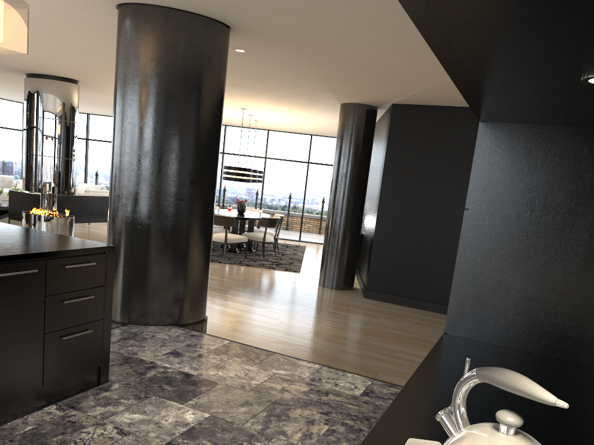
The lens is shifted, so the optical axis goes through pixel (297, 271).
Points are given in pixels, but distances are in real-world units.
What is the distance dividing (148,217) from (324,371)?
1874 millimetres

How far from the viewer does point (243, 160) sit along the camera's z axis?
13138 mm

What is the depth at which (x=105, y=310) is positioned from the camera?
301 centimetres

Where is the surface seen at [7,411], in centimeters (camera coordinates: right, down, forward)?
(-144, 69, 254)

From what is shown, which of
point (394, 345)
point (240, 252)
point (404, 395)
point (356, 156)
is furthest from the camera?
point (240, 252)

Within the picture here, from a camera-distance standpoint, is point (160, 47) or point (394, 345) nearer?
point (160, 47)

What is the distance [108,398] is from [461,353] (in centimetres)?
205

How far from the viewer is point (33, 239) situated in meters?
2.87

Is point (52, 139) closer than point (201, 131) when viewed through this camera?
No

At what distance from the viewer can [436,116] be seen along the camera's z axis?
674cm

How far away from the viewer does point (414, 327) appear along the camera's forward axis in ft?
20.1

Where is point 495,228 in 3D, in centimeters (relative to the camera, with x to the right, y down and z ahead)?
(74, -16, 190)

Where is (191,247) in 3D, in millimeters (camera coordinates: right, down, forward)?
(-898, -202, 4342)

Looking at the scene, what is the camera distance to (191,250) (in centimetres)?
435

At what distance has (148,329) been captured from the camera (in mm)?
4219

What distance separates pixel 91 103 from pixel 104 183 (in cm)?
352

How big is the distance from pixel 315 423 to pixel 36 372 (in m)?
1.51

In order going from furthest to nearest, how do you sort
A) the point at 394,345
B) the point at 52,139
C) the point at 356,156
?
the point at 52,139 → the point at 356,156 → the point at 394,345

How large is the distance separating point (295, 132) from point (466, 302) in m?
11.5

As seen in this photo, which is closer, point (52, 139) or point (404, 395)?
point (404, 395)

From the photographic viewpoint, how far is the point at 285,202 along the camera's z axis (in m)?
13.3

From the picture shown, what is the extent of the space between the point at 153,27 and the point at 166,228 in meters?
1.54

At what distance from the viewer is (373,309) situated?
681 centimetres
